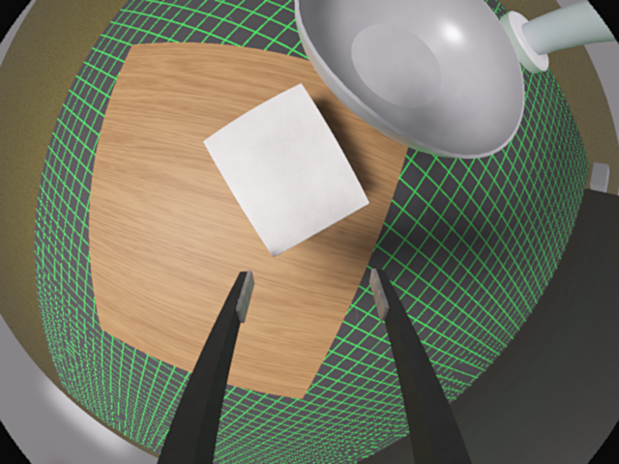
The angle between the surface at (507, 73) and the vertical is 11°.
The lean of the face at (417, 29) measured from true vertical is 59°.
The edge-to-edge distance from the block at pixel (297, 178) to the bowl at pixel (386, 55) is 0.4 inches.
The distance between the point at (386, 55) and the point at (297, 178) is 5.1 inches.
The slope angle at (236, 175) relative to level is 0°.
